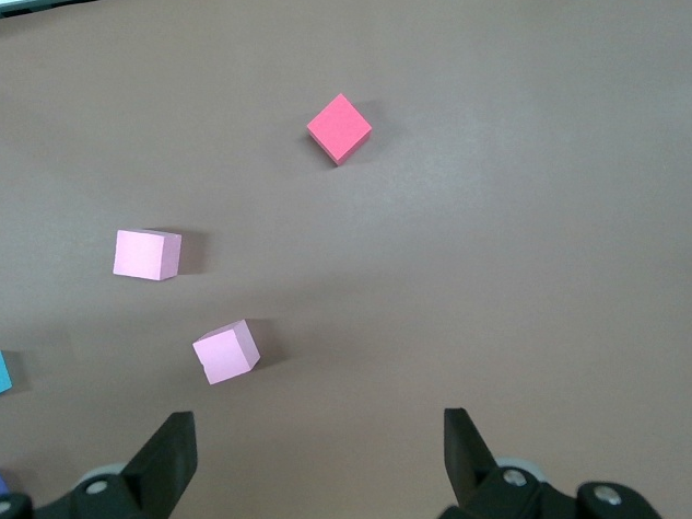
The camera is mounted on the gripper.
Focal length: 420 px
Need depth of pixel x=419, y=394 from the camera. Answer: 62.2 cm.
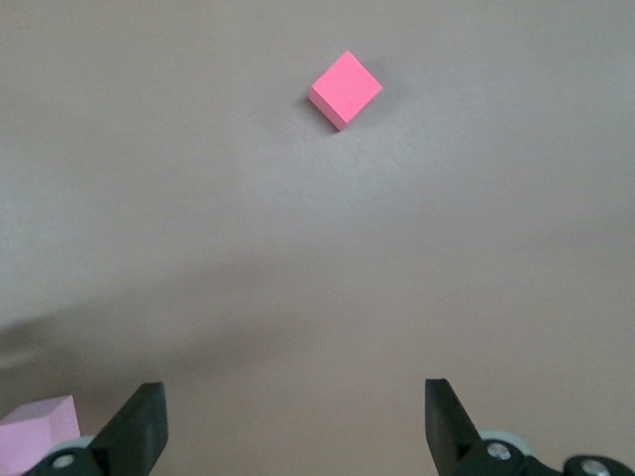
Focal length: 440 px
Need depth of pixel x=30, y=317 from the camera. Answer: 56.1 cm.
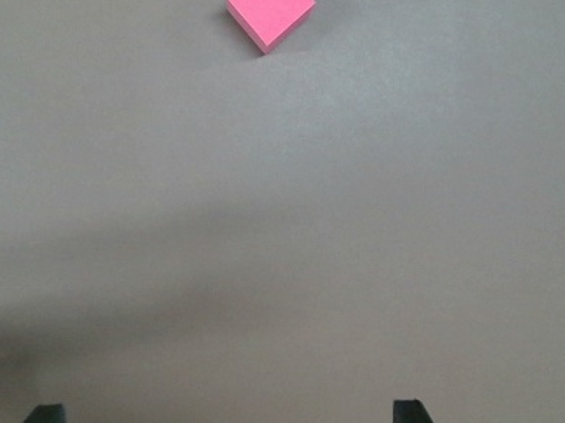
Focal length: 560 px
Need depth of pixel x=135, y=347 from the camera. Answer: 60.8 cm.
